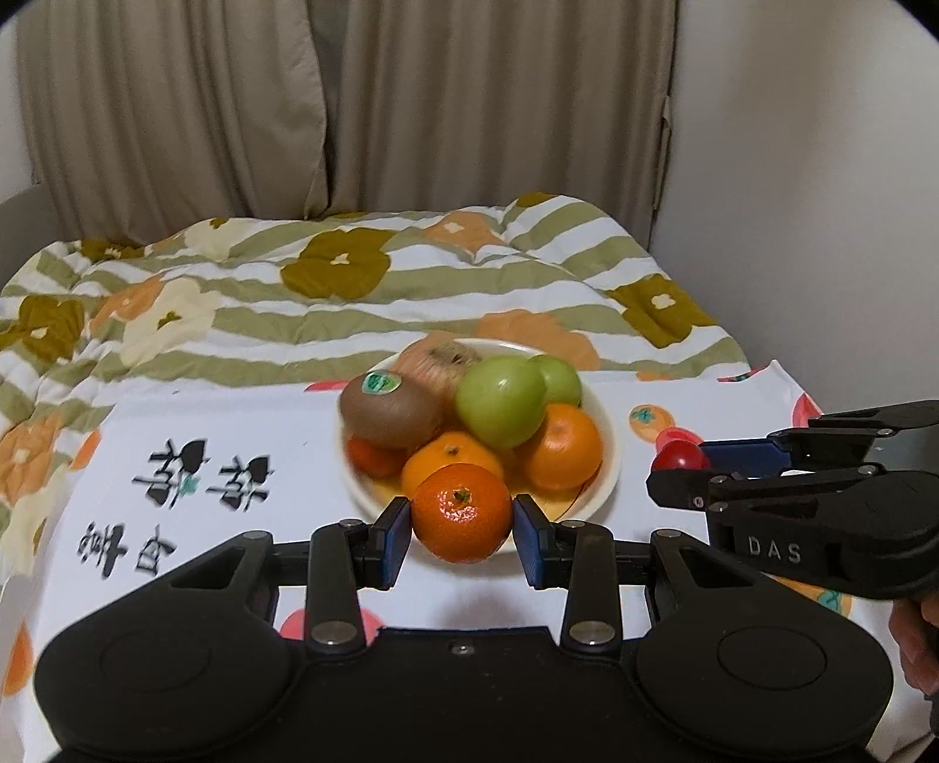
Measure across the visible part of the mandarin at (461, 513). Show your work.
True size ≈ 3.5 cm
Endpoints: (454, 464), (469, 562)
Apparent size = sqrt((469 - 454)^2 + (562 - 464)^2) = 99 px
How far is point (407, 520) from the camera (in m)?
0.137
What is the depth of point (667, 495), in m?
0.180
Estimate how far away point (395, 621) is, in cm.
23.0
